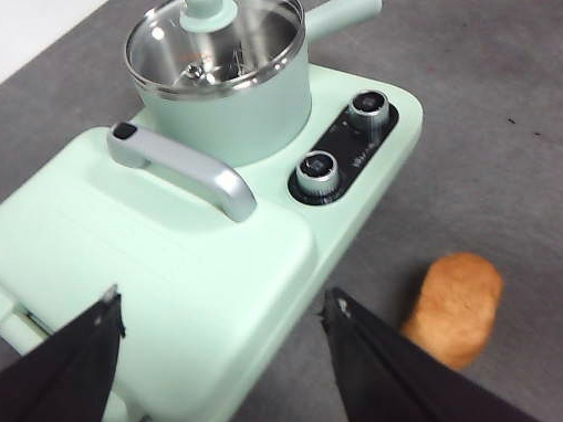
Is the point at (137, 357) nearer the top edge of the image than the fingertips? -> no
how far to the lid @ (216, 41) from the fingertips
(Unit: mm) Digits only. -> 342
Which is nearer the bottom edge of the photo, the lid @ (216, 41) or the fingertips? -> the fingertips
